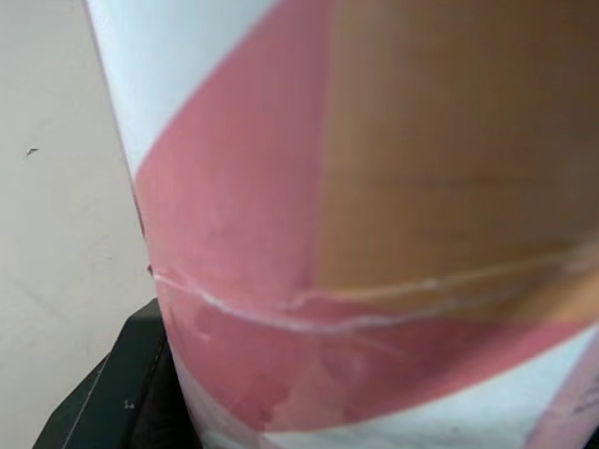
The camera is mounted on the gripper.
Question: the point at (x=564, y=338) further than 0.1 metres from cam
Reply YES or NO.
Answer: NO.

Question: Guess how far the point at (x=532, y=347) is from the lens.
Answer: About 0.050 metres.

Question: How far into the scene is the point at (x=22, y=153), counting from the camera?
Answer: About 0.135 metres.

Question: how far away is the point at (x=79, y=305) from the camera in this shot
Answer: About 0.118 metres.

Question: Is the point at (x=359, y=299) nearer to the point the photo was taken from than the point at (x=32, y=135)? Reply YES or NO.
Answer: YES.

Question: Can you tell how far the point at (x=304, y=27) is from the camera?
Answer: About 0.040 metres.

